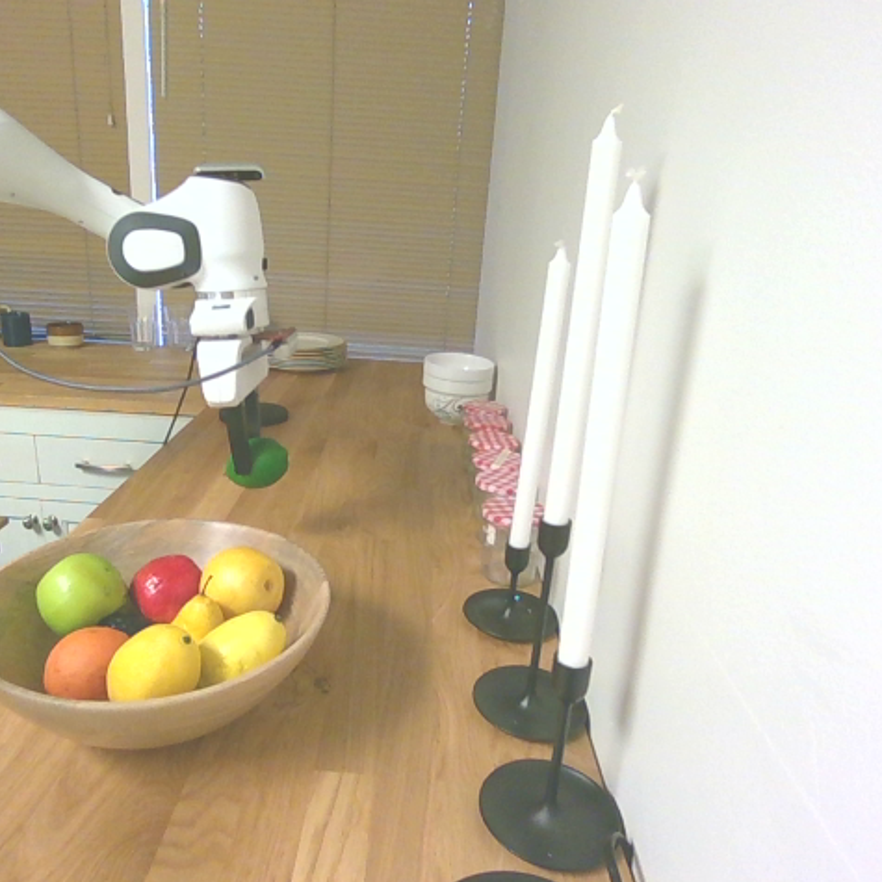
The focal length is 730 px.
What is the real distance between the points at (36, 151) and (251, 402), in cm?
38.4
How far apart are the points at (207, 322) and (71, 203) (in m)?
0.274
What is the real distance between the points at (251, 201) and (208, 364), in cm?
19.8
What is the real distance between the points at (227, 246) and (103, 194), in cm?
21.4
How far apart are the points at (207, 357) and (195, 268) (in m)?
0.108
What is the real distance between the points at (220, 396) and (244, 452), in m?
0.106
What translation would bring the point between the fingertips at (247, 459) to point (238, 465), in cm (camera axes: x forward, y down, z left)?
-3.1, 0.6, 0.7
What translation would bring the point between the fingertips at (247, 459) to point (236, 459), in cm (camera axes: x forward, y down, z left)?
-3.4, -0.1, 0.8
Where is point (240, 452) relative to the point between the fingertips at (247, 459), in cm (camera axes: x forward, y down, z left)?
-3.9, -1.0, 0.3
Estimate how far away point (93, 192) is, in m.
0.911
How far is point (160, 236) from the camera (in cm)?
81.0
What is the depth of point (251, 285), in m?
0.850
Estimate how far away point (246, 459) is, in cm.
90.4
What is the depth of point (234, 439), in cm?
89.2
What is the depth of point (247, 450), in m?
0.898
